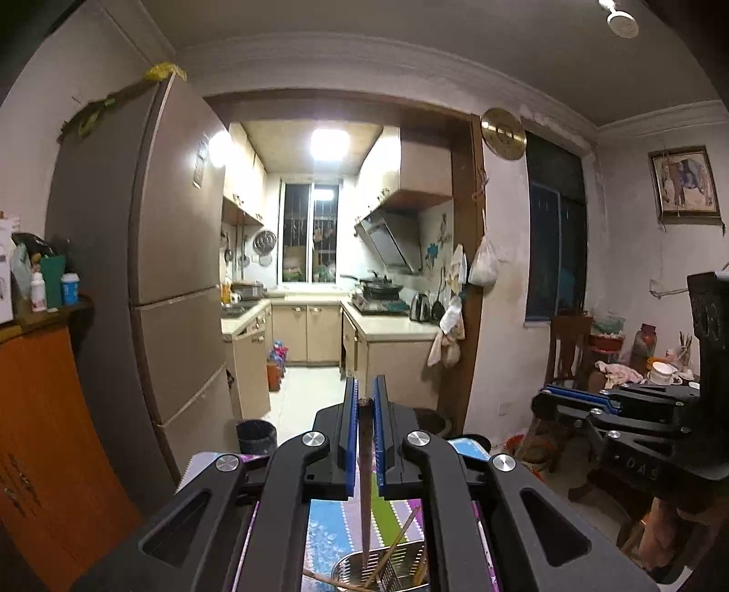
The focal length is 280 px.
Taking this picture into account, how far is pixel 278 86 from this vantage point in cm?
106.9

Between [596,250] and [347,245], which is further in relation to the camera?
[347,245]

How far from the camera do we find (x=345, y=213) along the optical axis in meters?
3.48

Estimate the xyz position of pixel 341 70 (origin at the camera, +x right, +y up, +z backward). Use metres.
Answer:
(-0.115, 1.296, -1.102)

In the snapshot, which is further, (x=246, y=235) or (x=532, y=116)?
(x=246, y=235)

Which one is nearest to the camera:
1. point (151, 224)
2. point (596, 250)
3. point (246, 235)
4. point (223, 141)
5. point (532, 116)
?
point (151, 224)

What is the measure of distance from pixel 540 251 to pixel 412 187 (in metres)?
0.95

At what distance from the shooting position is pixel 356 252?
135.59 inches

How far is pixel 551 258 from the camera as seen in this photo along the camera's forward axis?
1.61 metres

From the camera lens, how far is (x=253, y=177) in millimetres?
2413

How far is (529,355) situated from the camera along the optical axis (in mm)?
1603

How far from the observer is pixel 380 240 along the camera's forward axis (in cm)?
263.8

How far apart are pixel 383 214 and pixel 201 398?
1.86 m

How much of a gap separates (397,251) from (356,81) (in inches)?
59.28

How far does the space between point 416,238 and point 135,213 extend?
6.731 feet

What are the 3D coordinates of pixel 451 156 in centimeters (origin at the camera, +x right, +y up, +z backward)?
(57.0, 99.0, -155.1)

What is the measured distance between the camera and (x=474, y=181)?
136.1 centimetres

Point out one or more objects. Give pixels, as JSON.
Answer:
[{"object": "dark wooden chopstick", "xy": [366, 478]}, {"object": "perforated metal utensil holder", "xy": [361, 573]}]
